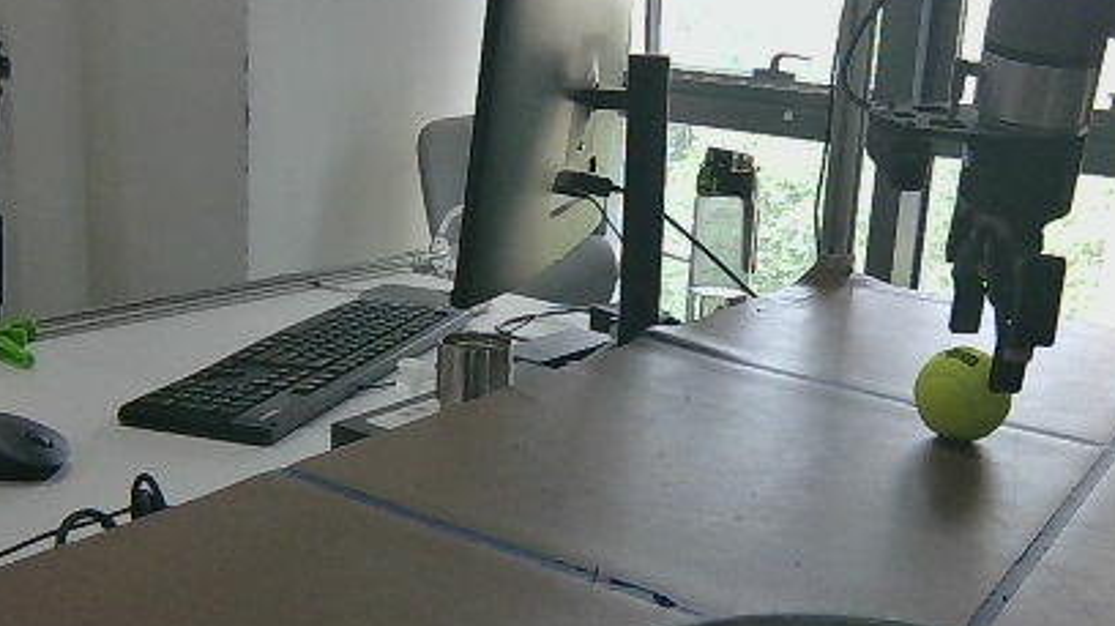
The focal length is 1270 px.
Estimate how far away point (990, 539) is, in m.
0.728
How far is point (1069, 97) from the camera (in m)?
0.751
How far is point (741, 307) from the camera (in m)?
1.236
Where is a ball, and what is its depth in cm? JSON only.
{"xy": [955, 403], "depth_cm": 86.6}
